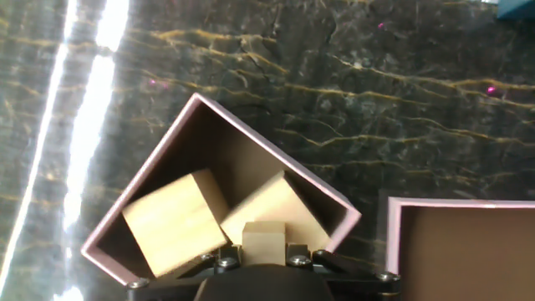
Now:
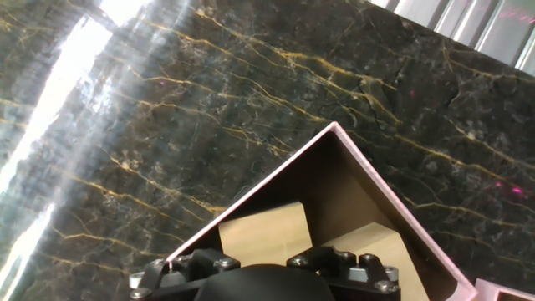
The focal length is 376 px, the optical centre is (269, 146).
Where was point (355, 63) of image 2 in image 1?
[231, 26]
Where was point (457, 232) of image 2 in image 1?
[363, 159]
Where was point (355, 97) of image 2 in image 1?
[240, 58]
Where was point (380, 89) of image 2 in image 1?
[261, 44]
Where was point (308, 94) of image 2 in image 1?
[195, 67]
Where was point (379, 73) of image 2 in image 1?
[255, 29]
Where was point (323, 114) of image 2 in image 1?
[214, 83]
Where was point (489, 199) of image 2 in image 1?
[388, 121]
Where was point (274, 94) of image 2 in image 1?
[164, 76]
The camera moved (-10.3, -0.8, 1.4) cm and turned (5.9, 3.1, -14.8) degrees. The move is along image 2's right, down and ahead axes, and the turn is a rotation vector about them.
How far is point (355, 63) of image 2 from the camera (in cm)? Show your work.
Match in image 1: (231, 26)
Lens distortion: small
Corrected for the turn = (231, 26) rotated by (-5.9, -3.1, 14.8) degrees = (238, 58)
Shift in x = 238 − 355 = -117 px
Pixels from centre = 238 − 269 = -31 px
Depth = (focal length × move right − pixels from centre × move ahead) / shift = (376 × (-10.3) − (-31) × 1.4) / (-117) = (-3872.8 − (-43.4)) / (-117) = -3829.4 / (-117) = 32.7 cm
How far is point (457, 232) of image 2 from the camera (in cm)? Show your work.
Match in image 1: (363, 159)
Lens distortion: small
Corrected for the turn = (363, 159) rotated by (-5.9, -3.1, 14.8) degrees = (331, 218)
Shift in x = 331 − 457 = -126 px
Pixels from centre = 331 − 269 = 62 px
Depth = (focal length × move right − pixels from centre × move ahead) / shift = (376 × (-10.3) − 62 × 1.4) / (-126) = (-3872.8 − 86.8) / (-126) = -3959.6 / (-126) = 31.4 cm
